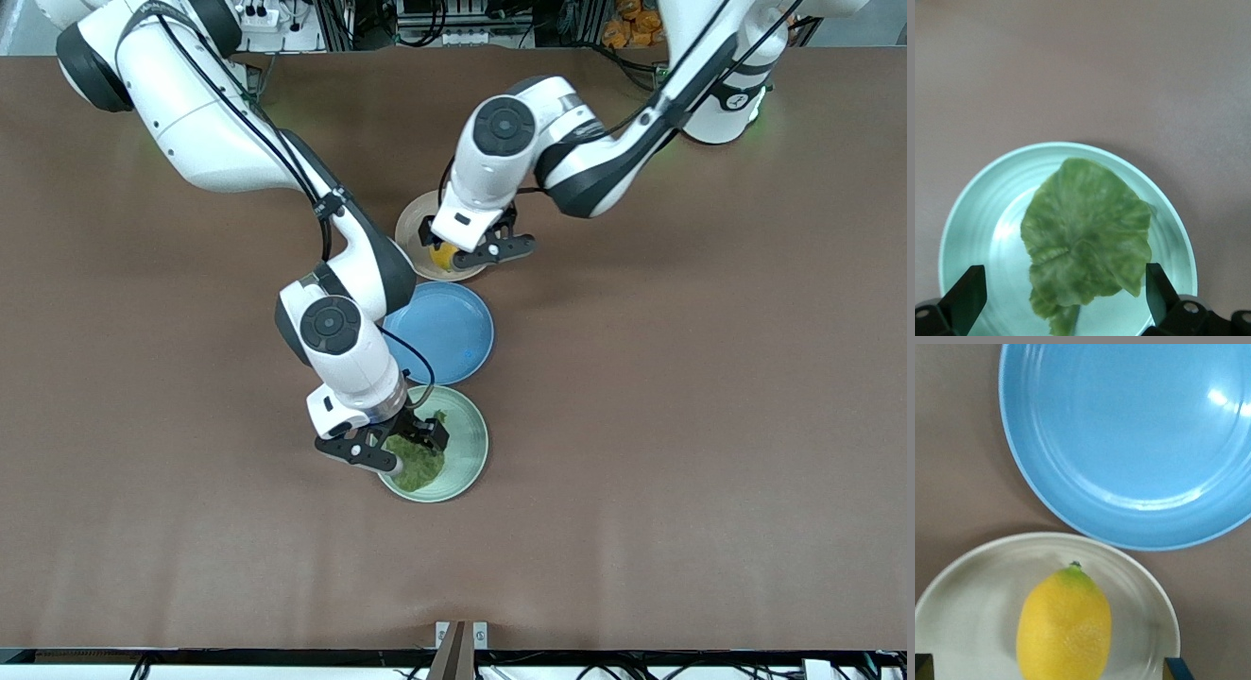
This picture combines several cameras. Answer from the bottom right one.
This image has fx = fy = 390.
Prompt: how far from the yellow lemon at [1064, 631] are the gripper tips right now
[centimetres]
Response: My estimate: 7.0 centimetres.

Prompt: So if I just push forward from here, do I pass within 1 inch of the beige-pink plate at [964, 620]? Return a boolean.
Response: false

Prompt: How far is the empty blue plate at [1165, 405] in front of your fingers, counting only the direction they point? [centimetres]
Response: Approx. 9.9 centimetres.

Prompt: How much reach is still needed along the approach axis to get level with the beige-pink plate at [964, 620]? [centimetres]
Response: 11.7 centimetres forward.

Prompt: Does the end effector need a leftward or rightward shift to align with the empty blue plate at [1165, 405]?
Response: Right, I think.

